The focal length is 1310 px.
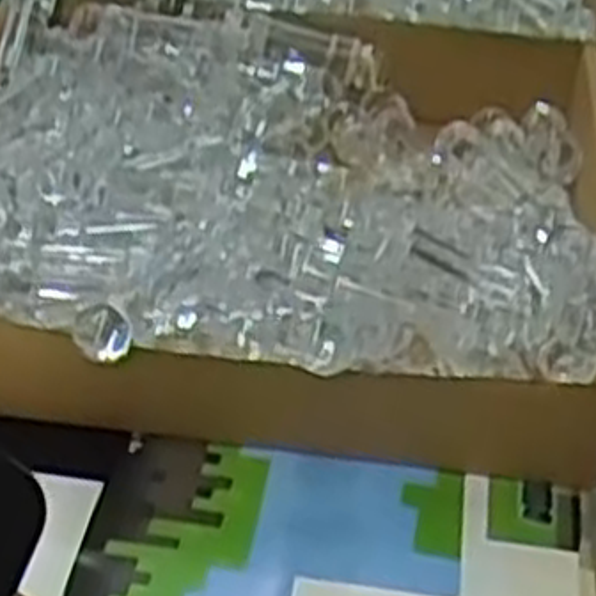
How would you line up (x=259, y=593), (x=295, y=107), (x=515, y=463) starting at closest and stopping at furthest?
(x=259, y=593) < (x=515, y=463) < (x=295, y=107)

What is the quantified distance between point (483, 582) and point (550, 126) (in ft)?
0.946

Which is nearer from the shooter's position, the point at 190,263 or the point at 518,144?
the point at 190,263

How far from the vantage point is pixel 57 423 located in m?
0.516

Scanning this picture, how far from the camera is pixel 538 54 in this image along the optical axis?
2.279 ft

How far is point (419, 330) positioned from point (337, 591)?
102mm

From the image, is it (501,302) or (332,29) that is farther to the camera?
(332,29)

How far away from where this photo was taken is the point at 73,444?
512 millimetres

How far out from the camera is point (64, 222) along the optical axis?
0.513 meters

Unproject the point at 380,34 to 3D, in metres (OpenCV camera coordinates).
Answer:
(0.043, -0.136, 0.684)

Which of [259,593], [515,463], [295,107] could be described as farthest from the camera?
[295,107]

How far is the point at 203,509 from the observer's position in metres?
0.482

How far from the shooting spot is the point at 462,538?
47.6 centimetres

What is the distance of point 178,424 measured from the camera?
1.653ft

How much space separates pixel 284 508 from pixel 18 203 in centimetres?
15.5

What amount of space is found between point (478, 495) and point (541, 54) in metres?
0.291

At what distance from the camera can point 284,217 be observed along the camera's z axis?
57.3 cm

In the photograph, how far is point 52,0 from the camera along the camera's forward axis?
683 millimetres

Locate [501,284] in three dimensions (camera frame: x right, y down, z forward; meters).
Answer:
(0.076, -0.005, 0.495)

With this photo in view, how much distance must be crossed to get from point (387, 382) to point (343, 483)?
50mm

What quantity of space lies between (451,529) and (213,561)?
0.090 metres

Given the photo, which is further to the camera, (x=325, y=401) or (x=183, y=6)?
(x=183, y=6)

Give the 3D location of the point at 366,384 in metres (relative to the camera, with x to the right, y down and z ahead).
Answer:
(0.025, 0.031, 0.473)
